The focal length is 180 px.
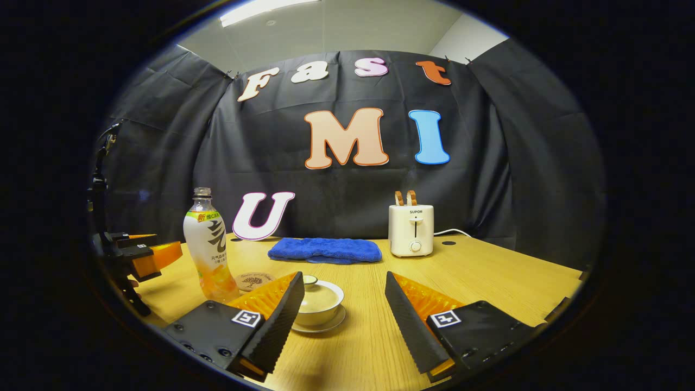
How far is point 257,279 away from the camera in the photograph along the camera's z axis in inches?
11.48

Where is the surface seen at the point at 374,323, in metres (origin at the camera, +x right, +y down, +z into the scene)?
(0.035, 0.192, 0.182)

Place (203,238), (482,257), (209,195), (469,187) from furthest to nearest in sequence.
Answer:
(469,187)
(482,257)
(209,195)
(203,238)

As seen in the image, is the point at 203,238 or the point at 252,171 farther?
the point at 252,171

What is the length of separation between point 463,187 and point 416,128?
15.80 inches

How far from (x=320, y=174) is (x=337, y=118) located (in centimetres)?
35.8

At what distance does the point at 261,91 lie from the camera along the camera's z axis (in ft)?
3.00

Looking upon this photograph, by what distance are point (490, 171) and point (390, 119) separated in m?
0.58

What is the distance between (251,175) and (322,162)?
1.405 ft

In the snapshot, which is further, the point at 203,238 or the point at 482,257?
the point at 482,257

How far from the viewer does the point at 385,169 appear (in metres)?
0.78

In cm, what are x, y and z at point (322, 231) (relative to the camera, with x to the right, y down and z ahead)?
(-13.2, 16.7, 82.7)

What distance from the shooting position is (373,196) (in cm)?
80.0

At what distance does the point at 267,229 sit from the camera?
2.387 ft

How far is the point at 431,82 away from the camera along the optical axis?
0.75m

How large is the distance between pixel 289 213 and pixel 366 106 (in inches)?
30.02

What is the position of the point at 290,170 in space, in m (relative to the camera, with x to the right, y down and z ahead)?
(-0.301, -0.174, 0.836)

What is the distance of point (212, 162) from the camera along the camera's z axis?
0.90 metres

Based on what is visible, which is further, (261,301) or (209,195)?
(209,195)

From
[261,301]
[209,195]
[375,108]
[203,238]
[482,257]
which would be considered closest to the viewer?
[261,301]

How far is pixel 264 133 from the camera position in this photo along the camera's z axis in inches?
34.10

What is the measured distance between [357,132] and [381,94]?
1.091 feet

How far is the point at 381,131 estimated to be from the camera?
2.589 ft
